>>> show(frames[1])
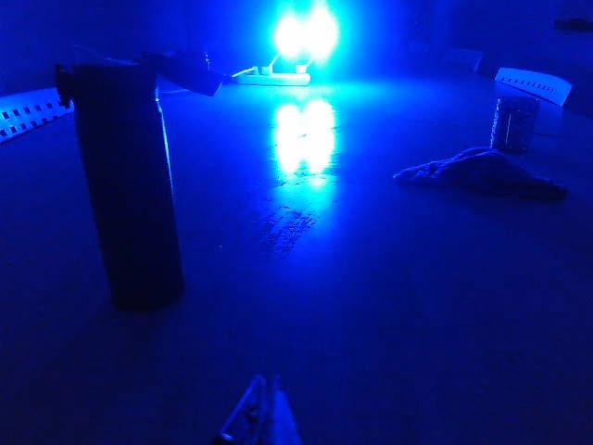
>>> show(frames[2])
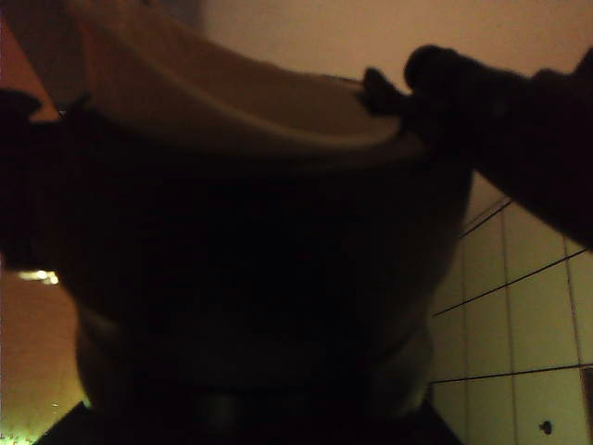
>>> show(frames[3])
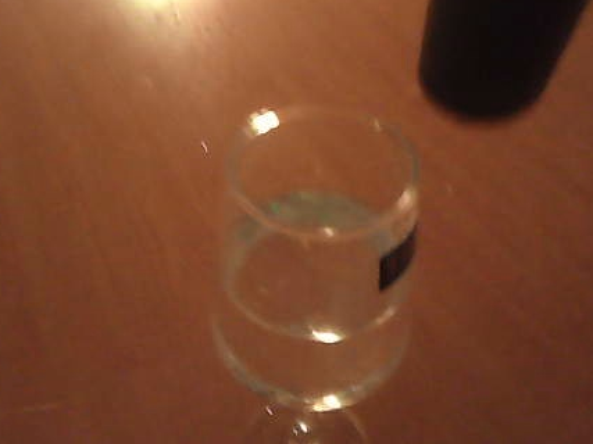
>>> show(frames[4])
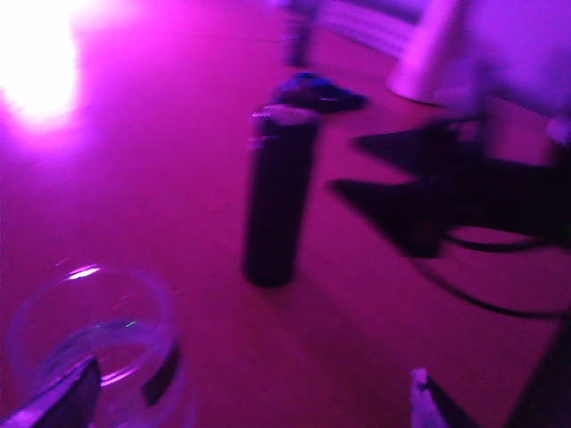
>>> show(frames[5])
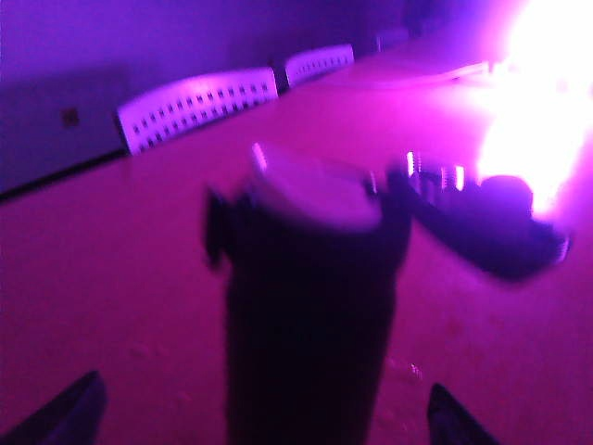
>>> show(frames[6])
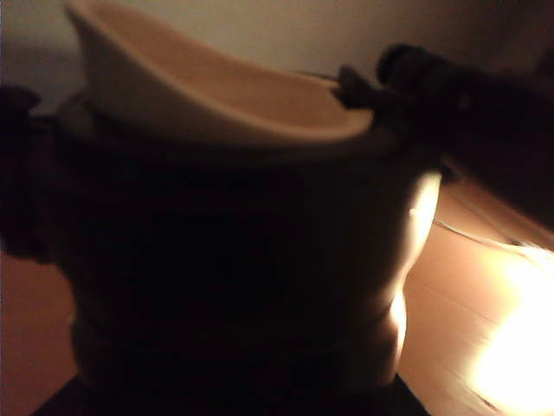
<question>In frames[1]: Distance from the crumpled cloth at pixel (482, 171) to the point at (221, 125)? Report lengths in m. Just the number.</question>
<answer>0.648</answer>
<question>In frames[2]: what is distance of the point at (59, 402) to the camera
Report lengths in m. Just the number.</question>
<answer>0.778</answer>
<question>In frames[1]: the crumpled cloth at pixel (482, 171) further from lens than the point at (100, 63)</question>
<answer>Yes.</answer>
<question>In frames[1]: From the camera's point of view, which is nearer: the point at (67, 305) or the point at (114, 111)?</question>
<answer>point at (114, 111)</answer>
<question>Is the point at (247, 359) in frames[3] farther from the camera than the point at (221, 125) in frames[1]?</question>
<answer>No.</answer>
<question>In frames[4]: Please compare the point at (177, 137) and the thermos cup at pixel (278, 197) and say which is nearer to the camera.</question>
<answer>thermos cup at pixel (278, 197)</answer>
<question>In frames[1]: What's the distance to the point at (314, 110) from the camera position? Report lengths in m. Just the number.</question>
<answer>1.236</answer>
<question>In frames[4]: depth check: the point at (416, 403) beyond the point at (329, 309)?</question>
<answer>No.</answer>
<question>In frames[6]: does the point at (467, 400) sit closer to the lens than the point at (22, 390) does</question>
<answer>No.</answer>
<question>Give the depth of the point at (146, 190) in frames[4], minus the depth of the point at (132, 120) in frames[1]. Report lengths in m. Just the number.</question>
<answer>0.293</answer>
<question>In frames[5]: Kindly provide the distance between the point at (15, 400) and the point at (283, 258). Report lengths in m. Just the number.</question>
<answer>0.290</answer>
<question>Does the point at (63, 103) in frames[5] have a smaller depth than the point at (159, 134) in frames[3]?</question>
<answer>No.</answer>
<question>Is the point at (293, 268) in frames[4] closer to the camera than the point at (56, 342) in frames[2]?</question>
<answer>Yes.</answer>
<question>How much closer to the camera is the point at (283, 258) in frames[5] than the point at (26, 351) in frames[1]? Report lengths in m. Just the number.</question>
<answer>0.211</answer>
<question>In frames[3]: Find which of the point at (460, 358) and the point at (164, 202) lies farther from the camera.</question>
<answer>point at (164, 202)</answer>
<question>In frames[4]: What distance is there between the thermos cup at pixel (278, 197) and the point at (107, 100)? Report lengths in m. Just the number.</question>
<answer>0.582</answer>
